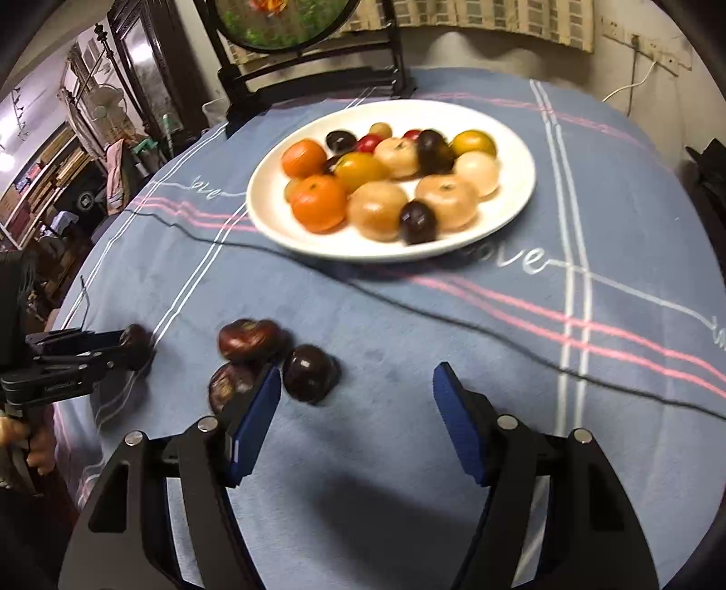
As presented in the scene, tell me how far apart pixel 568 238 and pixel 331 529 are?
0.793ft

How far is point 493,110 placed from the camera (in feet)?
0.902

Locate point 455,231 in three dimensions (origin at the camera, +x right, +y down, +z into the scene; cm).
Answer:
(6.6, -4.5, 18.1)

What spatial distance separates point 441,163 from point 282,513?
0.264 metres

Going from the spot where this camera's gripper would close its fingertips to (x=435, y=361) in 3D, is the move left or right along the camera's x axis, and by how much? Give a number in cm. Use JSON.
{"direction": "right", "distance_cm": 4.0}

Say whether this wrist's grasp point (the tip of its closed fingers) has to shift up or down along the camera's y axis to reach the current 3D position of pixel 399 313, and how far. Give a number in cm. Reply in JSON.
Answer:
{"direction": "up", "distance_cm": 2.7}

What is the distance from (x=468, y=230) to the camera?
0.182 meters

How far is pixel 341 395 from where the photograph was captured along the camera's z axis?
5.89 inches

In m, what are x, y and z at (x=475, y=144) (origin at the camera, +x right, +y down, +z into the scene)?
(0.097, -0.128, 0.194)

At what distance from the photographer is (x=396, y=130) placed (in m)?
0.279

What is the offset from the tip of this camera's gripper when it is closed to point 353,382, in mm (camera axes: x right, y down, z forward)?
(-5, 12, 23)

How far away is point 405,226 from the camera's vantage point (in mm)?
163

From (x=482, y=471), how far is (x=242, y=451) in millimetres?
69

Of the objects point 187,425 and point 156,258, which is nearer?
point 187,425

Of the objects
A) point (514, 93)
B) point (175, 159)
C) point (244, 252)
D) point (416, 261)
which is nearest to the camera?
point (416, 261)

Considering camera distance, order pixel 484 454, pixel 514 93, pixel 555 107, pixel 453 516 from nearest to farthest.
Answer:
1. pixel 484 454
2. pixel 453 516
3. pixel 555 107
4. pixel 514 93

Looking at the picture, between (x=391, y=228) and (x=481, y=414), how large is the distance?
132mm

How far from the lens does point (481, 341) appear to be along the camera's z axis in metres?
0.140

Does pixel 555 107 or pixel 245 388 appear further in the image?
pixel 555 107

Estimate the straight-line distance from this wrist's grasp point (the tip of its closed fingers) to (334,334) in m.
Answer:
0.047

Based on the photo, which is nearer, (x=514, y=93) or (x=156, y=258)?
(x=156, y=258)

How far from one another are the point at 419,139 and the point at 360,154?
0.165 feet

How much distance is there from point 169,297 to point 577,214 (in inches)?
14.86

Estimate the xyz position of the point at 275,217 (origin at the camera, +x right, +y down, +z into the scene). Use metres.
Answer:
(-0.070, -0.067, 0.220)

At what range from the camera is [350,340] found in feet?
0.546

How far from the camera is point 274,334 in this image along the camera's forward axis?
0.154 meters

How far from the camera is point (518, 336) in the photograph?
138 millimetres
